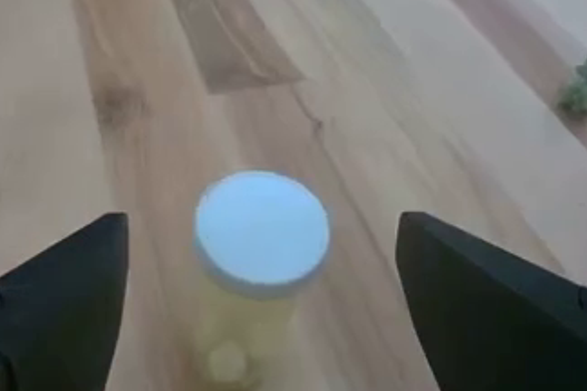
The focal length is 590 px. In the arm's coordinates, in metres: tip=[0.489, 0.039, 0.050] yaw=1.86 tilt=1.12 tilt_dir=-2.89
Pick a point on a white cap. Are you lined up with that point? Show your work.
White cap: at (261, 218)
Where the gripper would land, going straight down: (262, 239)
Gap right in the picture ≈ -0.001 m
Gap up in the picture ≈ 0.004 m
Picture right, in the arm's axes = (cos(yaw), sin(yaw)) = (cos(1.86), sin(1.86)) = (-0.285, 0.958)
Picture up, in the arm's axes = (-sin(yaw), cos(yaw)) = (-0.958, -0.285)
Move = gap right * picture right + gap up * picture up = -0.001 * (-0.285, 0.958) + 0.004 * (-0.958, -0.285) = (-0.004, -0.002) m
Goal = tip + move = (0.489, 0.039) + (-0.004, -0.002) = (0.485, 0.037) m
Distance to move = sqrt((-0.004)^2 + (-0.002)^2) = 0.004 m
Lined up (within 0.02 m)? 0.004 < 0.02, so yes
